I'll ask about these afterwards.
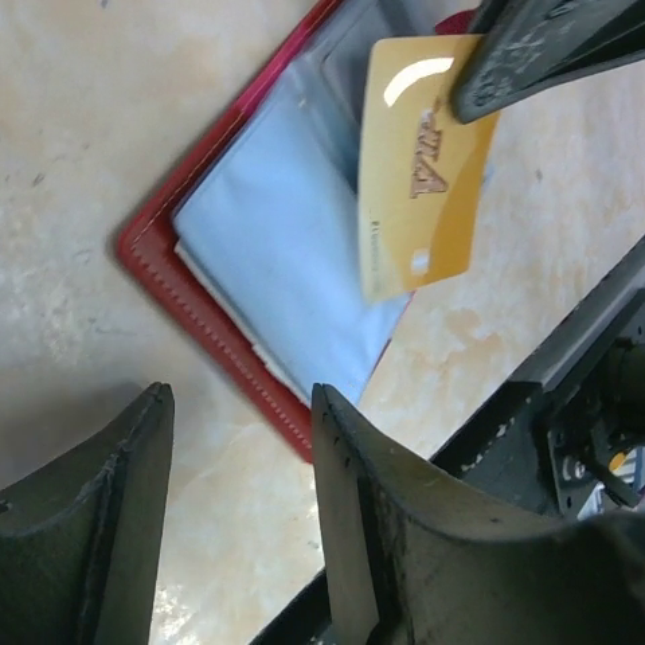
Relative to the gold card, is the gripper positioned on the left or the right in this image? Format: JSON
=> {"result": "left"}
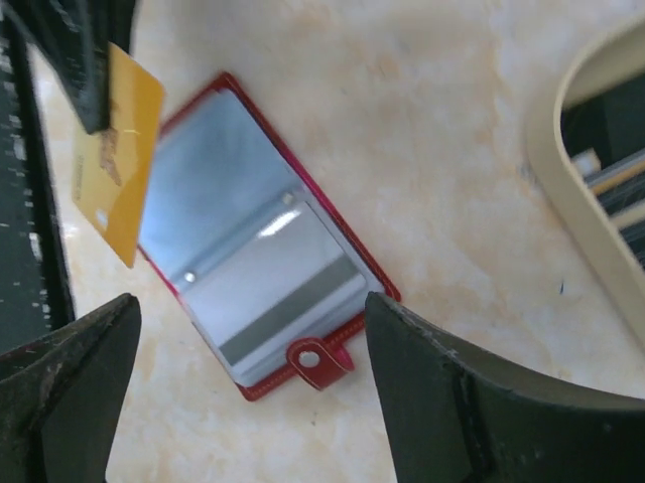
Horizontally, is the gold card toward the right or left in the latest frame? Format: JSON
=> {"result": "left"}
